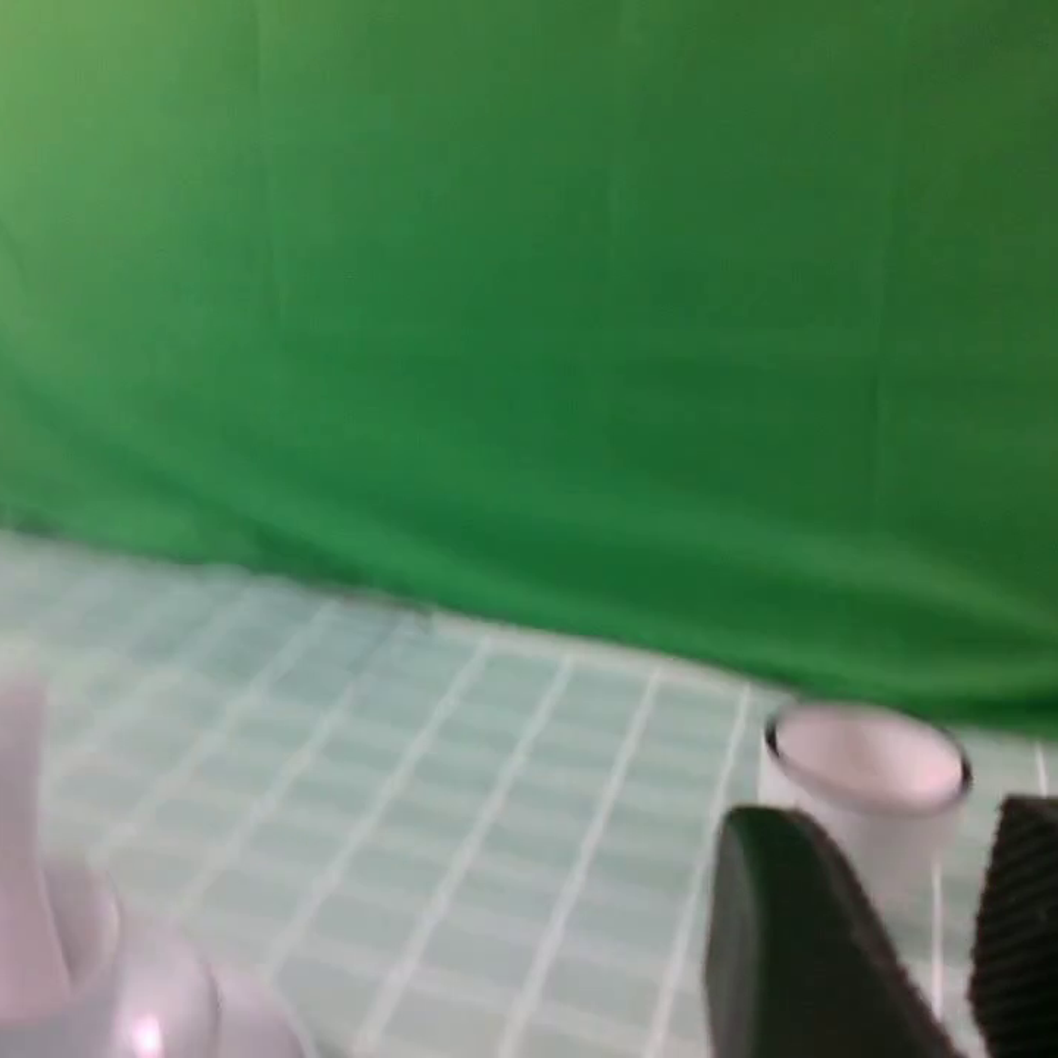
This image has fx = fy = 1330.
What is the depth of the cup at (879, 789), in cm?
49.4
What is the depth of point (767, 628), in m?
0.690
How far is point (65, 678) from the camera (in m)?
0.657
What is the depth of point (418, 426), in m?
0.720
